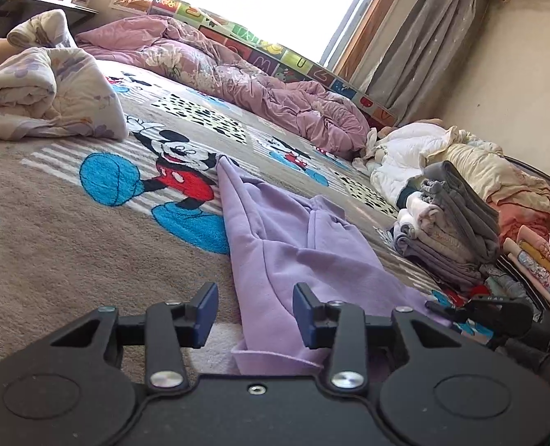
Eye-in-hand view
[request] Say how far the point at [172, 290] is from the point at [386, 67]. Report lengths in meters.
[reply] 1.995 meters
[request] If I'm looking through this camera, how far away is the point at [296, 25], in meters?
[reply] 1.657 meters
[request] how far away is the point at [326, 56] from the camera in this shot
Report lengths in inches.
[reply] 70.3 inches
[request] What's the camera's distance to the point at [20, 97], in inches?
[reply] 10.2 inches
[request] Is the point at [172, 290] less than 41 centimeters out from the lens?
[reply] yes
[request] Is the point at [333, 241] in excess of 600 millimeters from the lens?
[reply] no
